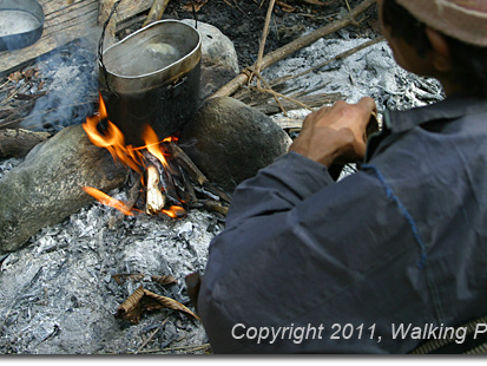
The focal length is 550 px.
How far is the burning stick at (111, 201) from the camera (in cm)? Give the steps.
Edges: (82, 188), (134, 213)
Physical span ≈ 31.7 cm
Apparent span = √((134 − 82)² + (213 − 188)²) = 58 px
Distance = focal length × physical span ÷ apparent span = 550 × 31.7 ÷ 58 = 300.6 cm
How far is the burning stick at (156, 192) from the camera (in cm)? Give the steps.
Edges: (153, 163), (153, 214)
Physical span ≈ 27.6 cm
Apparent span = 214 − 163 = 51 px
Distance = focal length × physical span ÷ apparent span = 550 × 27.6 ÷ 51 = 297.6 cm
